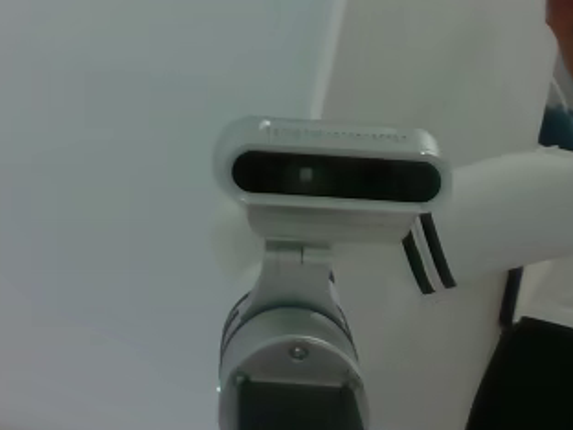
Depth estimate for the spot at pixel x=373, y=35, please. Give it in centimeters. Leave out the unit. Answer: 190.6
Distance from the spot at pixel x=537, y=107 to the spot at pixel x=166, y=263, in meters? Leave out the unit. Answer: 1.187
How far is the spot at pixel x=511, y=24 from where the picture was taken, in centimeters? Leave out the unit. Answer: 189.9
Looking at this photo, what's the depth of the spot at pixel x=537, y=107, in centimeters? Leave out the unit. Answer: 191.7
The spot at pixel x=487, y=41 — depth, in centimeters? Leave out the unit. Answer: 190.4
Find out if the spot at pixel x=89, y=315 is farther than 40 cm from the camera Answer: Yes
